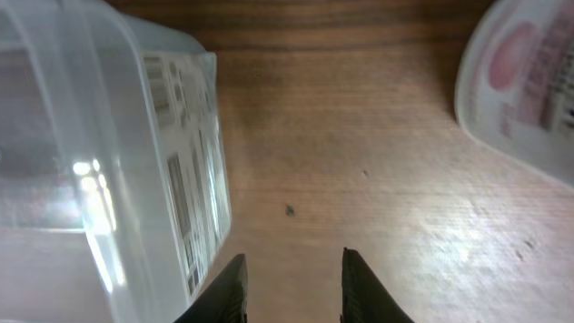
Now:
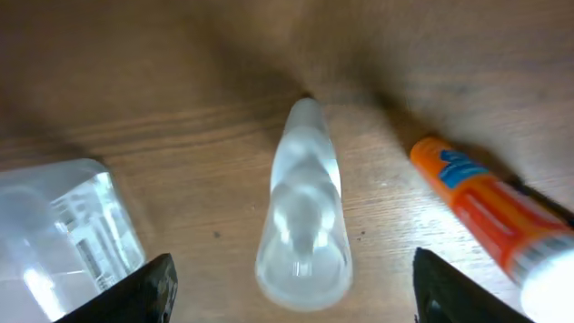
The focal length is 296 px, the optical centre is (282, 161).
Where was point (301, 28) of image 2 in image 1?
out of view
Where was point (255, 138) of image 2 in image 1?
[405, 56]
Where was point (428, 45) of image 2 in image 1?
out of view
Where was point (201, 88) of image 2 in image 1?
out of view
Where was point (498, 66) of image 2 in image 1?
out of view
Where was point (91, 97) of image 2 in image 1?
out of view
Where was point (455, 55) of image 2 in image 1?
out of view
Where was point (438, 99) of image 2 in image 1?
out of view
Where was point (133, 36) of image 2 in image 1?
out of view
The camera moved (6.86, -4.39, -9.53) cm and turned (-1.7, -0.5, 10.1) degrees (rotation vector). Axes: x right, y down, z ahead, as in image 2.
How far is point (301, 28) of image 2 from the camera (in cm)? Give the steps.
Match in image 1: out of view, so can't triangulate
Depth by eye ~ 19.8 cm
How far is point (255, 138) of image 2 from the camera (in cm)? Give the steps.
Match in image 1: (405, 56)
Lens distortion: small
Corrected for the turn = (405, 56) rotated by (1.7, 0.5, -10.1) degrees = (388, 25)
Parallax in x = 388 - 255 = 133 px
Pixels from centre = 388 - 282 = 106 px
Depth = (focal length * move right - pixels from centre * move ahead) / parallax = (296 * 6.86 - 106 * (-9.53)) / 133 = (2030.56 - (-1010.18)) / 133 = 3040.74 / 133 = 22.9 cm
